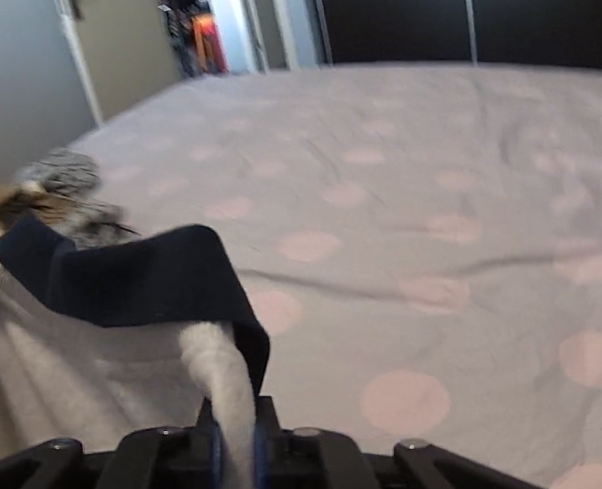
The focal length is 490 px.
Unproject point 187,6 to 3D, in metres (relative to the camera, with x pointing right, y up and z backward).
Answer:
(-0.974, 2.214, -4.119)

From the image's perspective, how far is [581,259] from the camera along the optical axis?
1.696 ft

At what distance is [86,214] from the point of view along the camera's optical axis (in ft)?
2.18

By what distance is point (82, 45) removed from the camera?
6.691 feet

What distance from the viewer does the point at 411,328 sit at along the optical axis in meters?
0.47

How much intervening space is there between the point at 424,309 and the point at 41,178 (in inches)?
28.69

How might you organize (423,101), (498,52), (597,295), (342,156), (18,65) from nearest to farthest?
(597,295) → (342,156) → (423,101) → (18,65) → (498,52)

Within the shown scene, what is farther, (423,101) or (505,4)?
(505,4)

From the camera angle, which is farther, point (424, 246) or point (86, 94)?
point (86, 94)

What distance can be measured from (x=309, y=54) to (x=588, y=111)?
1.77 metres

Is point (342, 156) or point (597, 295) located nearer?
point (597, 295)

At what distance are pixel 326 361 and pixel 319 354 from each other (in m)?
0.01

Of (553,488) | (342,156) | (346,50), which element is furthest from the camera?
(346,50)

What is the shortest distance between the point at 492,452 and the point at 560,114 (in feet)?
2.82

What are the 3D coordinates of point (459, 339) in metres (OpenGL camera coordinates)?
(0.150, -0.086, -0.445)

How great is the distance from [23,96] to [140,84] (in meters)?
0.74

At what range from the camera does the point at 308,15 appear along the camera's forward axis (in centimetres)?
235.5

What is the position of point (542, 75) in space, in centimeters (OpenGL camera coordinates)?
(69.2, 48.6, -123.2)

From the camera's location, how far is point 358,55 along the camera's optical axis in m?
2.44

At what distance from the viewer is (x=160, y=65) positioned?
264.7cm

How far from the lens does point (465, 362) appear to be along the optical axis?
1.376 feet

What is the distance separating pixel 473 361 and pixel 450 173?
404 mm

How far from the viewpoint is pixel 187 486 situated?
3.29 inches
